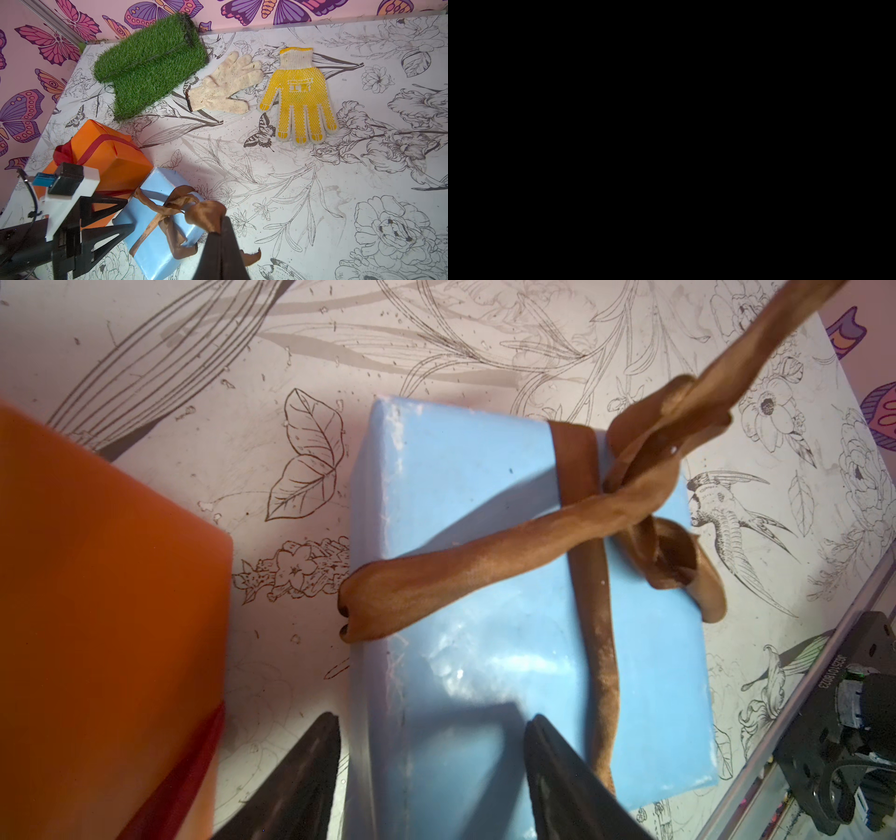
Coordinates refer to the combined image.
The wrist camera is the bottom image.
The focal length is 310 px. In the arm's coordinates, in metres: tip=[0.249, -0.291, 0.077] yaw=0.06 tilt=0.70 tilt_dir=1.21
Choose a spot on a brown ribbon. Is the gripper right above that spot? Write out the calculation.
Brown ribbon: at (461, 566)
Spot straight below the gripper: (434, 732)
Error right in the picture ≈ 0.002 m
Error up in the picture ≈ 0.046 m
Picture right, in the arm's axes = (cos(yaw), sin(yaw)) = (cos(0.06), sin(0.06)) = (0.998, 0.060)
Picture up, in the arm's axes = (-sin(yaw), cos(yaw)) = (-0.060, 0.998)
Move = error right × picture right + error up × picture up = 0.002 × (0.998, 0.060) + 0.046 × (-0.060, 0.998) = (-0.001, 0.046) m
New position = tip + move = (0.249, -0.291) + (-0.001, 0.046) = (0.248, -0.245) m
Distance to move = √((-0.001)² + 0.046²) = 0.046 m
Lined up (within 0.02 m)? 0.046 ≥ 0.02, so no
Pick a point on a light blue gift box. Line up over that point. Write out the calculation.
Light blue gift box: at (461, 483)
Spot straight below the gripper: (434, 732)
Error right in the picture ≈ 0.005 m
Error up in the picture ≈ 0.071 m
Picture right, in the arm's axes = (cos(yaw), sin(yaw)) = (cos(0.06), sin(0.06)) = (0.998, 0.060)
Picture up, in the arm's axes = (-sin(yaw), cos(yaw)) = (-0.060, 0.998)
Move = error right × picture right + error up × picture up = 0.005 × (0.998, 0.060) + 0.071 × (-0.060, 0.998) = (0.001, 0.071) m
New position = tip + move = (0.249, -0.291) + (0.001, 0.071) = (0.250, -0.220) m
Distance to move = √(0.001² + 0.071²) = 0.071 m
Lined up before moving (within 0.02 m)? 0.071 ≥ 0.02, so no
